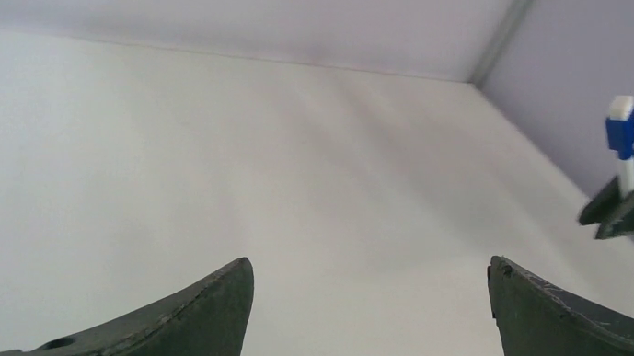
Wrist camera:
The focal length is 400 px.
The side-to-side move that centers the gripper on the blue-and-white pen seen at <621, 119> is thirteen centimetres right.
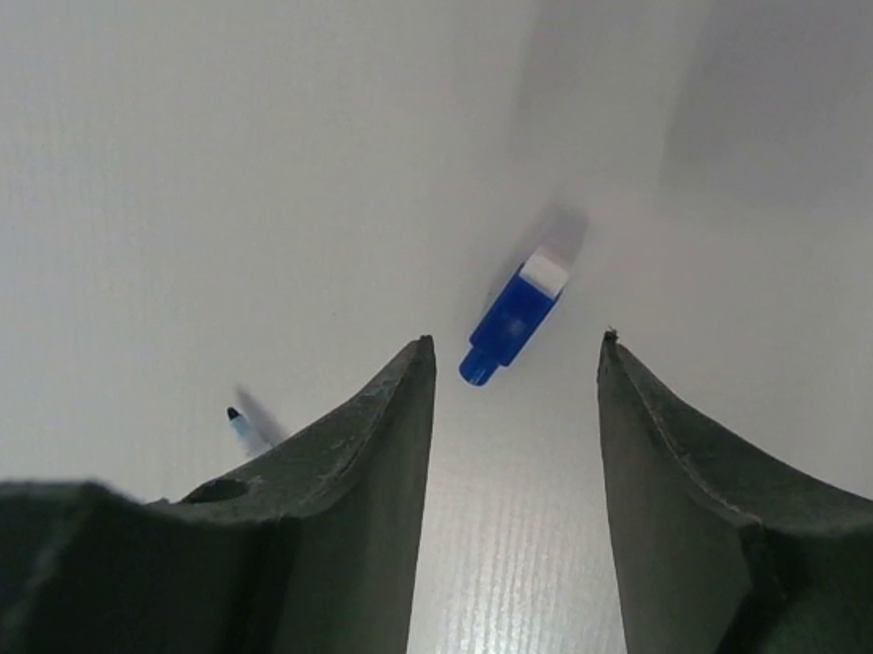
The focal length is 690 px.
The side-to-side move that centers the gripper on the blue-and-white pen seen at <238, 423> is nine centimetres left.
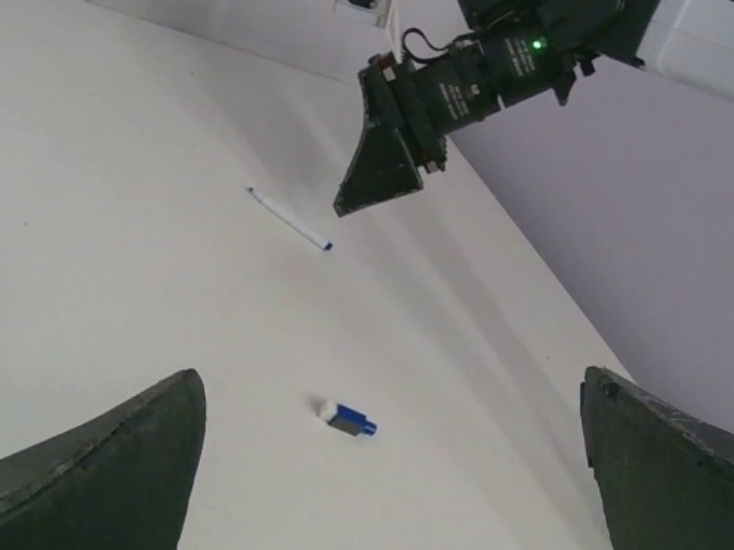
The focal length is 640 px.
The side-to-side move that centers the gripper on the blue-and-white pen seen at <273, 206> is eleven centimetres left.
